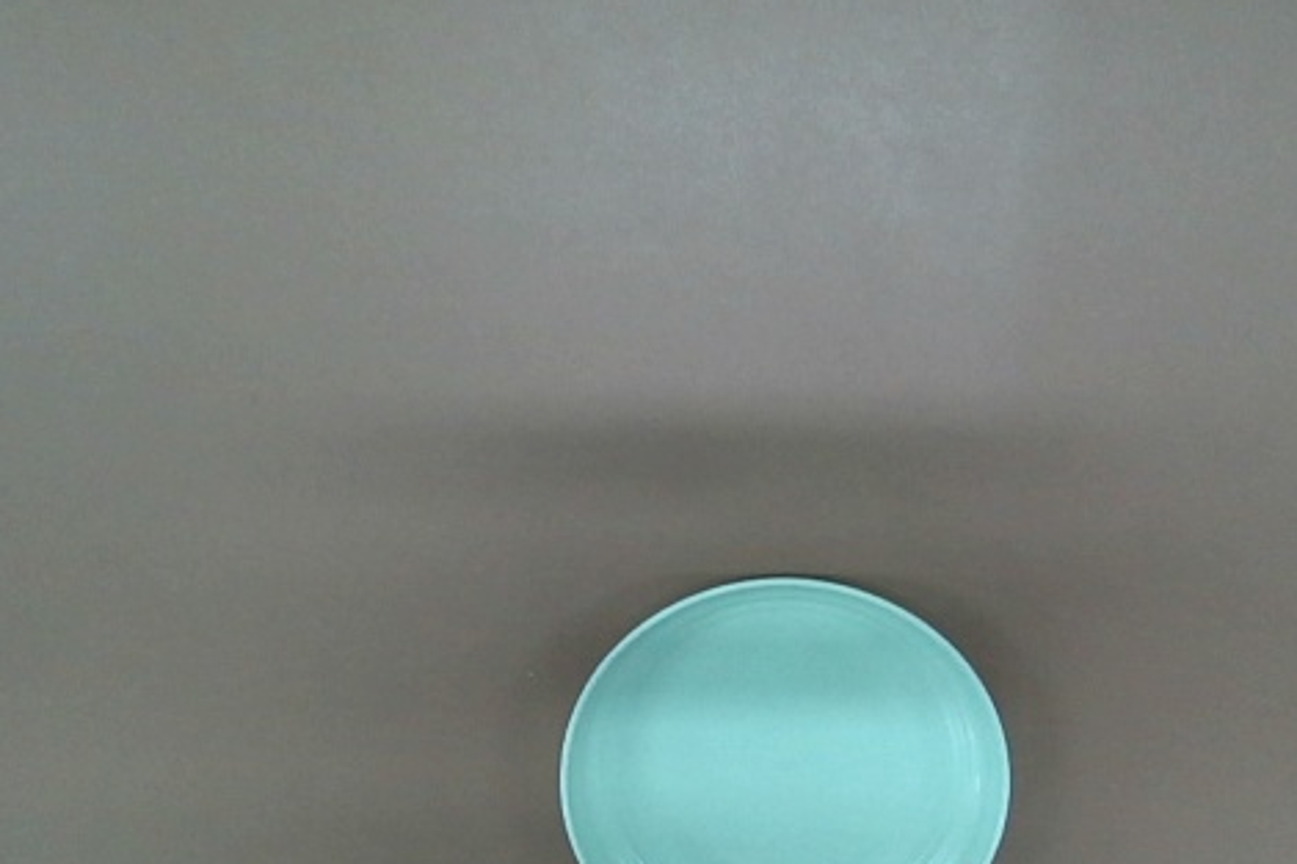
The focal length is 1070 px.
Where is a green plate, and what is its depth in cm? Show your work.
Location: (787, 777)
Edge pixels: (563, 760), (1005, 801)
Apparent size = √((1005 − 563)² + (801 − 760)²) = 444 px
True size ≈ 19.7 cm
Depth = focal length × true size ÷ apparent size = 1070 × 19.7 ÷ 444 = 47.5 cm
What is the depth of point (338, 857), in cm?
51.1
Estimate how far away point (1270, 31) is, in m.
0.415
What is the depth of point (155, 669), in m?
0.487
